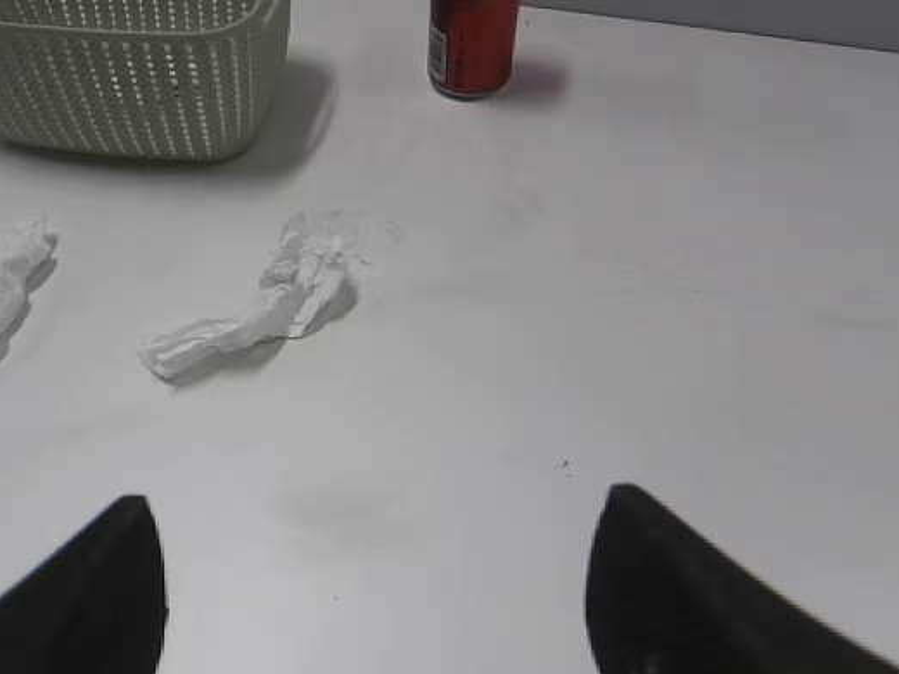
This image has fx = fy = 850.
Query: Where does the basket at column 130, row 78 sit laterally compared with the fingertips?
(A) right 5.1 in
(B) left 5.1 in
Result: B
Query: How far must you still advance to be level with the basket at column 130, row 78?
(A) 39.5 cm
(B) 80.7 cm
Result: A
